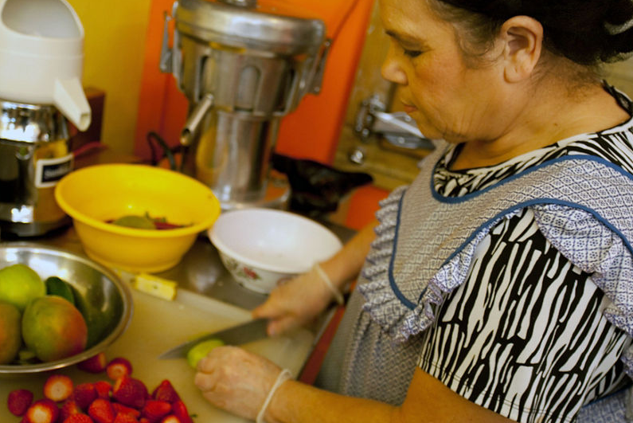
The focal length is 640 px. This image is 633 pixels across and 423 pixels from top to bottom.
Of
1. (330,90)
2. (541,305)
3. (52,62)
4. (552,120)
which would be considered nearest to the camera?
(541,305)

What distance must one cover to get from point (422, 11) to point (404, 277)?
0.36m

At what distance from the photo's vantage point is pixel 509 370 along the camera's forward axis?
0.72 m

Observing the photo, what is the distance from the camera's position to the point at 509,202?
0.75 metres

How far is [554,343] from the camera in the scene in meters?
0.71

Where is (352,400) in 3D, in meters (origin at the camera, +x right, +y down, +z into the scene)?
(0.05, 0.27, 0.92)

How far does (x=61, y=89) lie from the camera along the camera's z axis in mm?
1108

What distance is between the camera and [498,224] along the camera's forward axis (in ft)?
2.45

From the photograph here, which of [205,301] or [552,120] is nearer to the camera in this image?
[552,120]

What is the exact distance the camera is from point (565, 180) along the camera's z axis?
0.74 meters

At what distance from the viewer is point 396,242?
3.32 ft

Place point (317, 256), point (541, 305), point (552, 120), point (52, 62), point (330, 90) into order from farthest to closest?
point (330, 90)
point (317, 256)
point (52, 62)
point (552, 120)
point (541, 305)

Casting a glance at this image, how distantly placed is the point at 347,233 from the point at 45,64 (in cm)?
90

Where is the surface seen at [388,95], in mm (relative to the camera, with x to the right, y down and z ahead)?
(221, -365, 2058)

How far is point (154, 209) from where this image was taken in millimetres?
1418

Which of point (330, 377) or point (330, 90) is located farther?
point (330, 90)

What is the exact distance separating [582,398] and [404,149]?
143 centimetres

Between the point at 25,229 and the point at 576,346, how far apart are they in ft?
3.21

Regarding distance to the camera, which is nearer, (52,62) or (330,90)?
(52,62)

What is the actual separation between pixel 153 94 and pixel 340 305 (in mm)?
1073

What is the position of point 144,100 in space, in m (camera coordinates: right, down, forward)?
(-0.55, -0.35, 2.01)

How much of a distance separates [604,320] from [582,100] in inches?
11.3

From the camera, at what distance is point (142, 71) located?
6.44 ft
